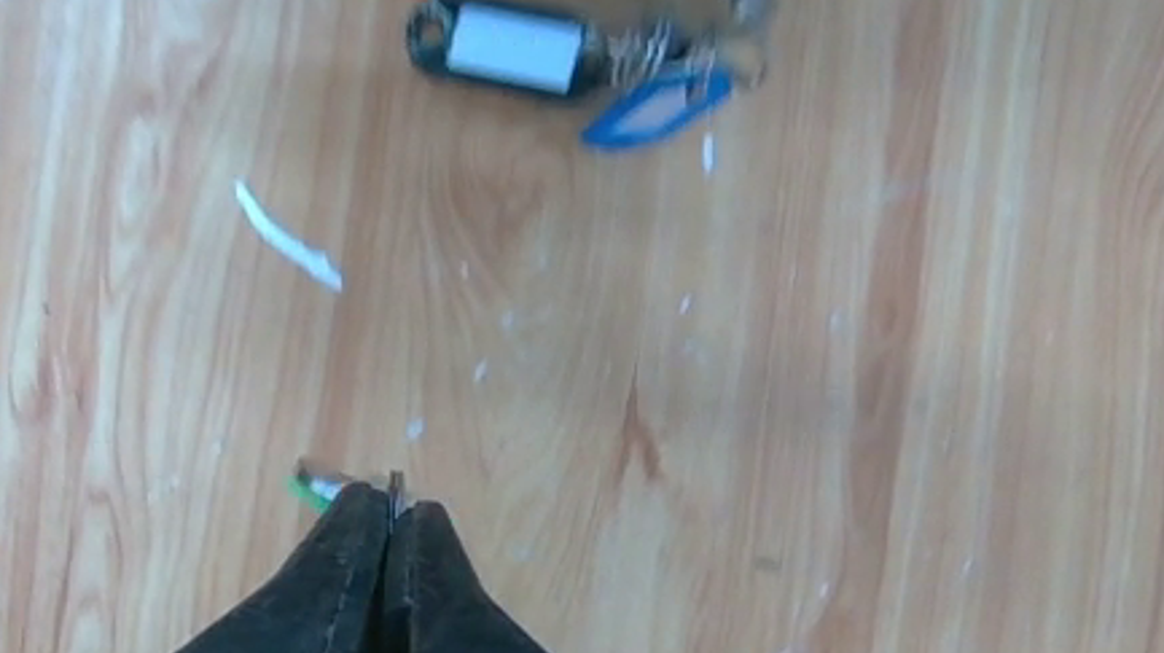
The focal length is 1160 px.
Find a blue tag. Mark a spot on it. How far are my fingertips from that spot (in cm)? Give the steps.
Where the fingertips would meet: at (390, 523), depth: about 14.9 cm
Blue tag: at (681, 95), depth: about 28.6 cm
Forward = object depth - fingertip depth = 28.6 - 14.9 = 13.7 cm
Right of the fingertips: about 6.7 cm
Down from the fingertips: about -8.9 cm
Straight-line distance = sqrt(forward^2 + right^2 + down^2) = sqrt(13.7^2 + 6.7^2 + (-8.9)^2) = 17.7 cm
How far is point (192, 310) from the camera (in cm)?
27.2
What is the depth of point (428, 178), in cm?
27.9
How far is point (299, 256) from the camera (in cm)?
27.5
